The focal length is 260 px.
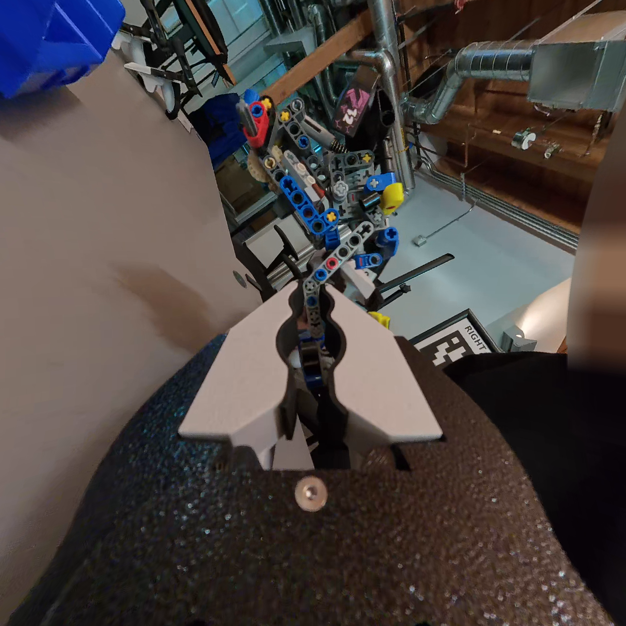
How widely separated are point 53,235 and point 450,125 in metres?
3.96

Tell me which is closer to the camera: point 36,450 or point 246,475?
point 246,475

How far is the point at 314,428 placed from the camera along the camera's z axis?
450mm

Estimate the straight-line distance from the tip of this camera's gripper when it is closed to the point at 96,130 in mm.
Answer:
343

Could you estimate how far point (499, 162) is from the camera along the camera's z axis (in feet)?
10.23

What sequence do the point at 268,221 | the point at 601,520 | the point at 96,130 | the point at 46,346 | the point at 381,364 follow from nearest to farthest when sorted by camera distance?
the point at 381,364 → the point at 46,346 → the point at 601,520 → the point at 96,130 → the point at 268,221

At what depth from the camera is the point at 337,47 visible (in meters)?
3.00

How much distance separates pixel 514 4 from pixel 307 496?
149.75 inches

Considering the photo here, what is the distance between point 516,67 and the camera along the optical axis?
1.76 meters

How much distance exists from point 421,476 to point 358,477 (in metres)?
0.01

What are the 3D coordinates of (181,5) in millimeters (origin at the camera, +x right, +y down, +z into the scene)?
(-871, -2031, 1734)

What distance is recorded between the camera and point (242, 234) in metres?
4.37

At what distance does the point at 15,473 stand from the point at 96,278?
0.12 metres

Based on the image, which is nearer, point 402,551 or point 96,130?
point 402,551

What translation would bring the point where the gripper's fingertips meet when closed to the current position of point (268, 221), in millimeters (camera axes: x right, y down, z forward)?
(-769, -1566, 4386)

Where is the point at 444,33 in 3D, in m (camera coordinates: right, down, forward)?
(1.481, -3.145, 2.958)

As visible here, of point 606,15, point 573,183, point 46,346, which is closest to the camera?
point 46,346

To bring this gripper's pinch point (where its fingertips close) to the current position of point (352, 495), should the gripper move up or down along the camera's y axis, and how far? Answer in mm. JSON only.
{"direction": "down", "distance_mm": 49}

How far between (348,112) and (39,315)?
0.18m

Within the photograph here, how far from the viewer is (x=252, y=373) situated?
0.265 feet

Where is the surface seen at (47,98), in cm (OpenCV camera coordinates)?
(-24.9, -20.1, 24.6)

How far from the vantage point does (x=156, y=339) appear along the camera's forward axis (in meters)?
0.19

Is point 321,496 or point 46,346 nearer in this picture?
point 321,496

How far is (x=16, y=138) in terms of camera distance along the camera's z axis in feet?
0.60

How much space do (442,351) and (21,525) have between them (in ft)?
3.33

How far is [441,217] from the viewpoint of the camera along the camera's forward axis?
134.61 inches

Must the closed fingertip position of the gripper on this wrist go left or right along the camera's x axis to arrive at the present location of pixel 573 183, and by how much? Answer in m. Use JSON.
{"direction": "right", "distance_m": 2.501}
